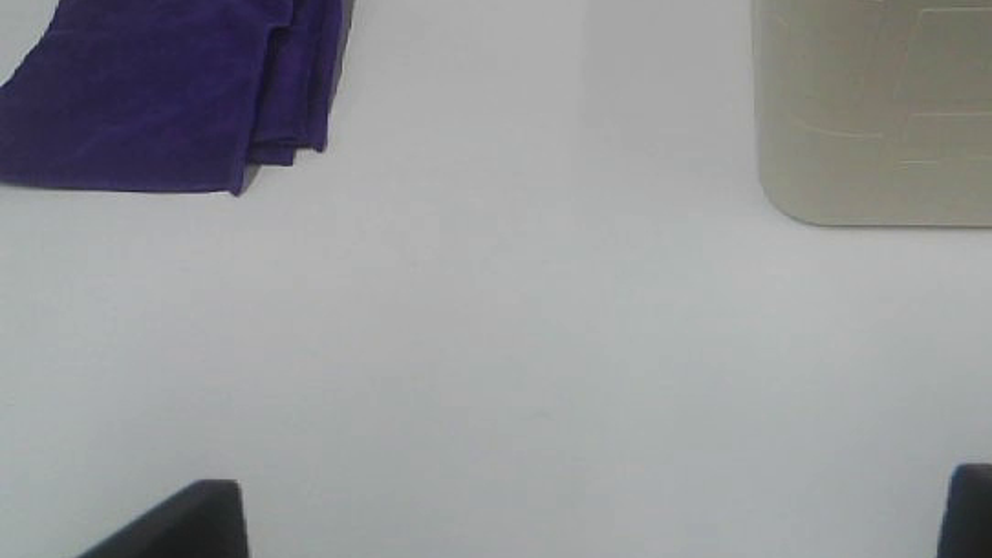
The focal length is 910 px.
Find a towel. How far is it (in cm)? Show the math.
Location: (174, 68)
Opposite edges: (17, 68), (339, 68)
Size in the image = 339 - 17 = 322 px
Physical size ≈ 17.6 cm
Depth = focal length * physical size / size in the image = 910 * 17.6 / 322 = 49.7 cm
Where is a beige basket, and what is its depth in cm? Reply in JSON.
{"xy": [961, 59], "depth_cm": 33.0}
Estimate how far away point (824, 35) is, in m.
0.329
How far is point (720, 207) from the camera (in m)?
0.448
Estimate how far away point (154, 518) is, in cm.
10.4
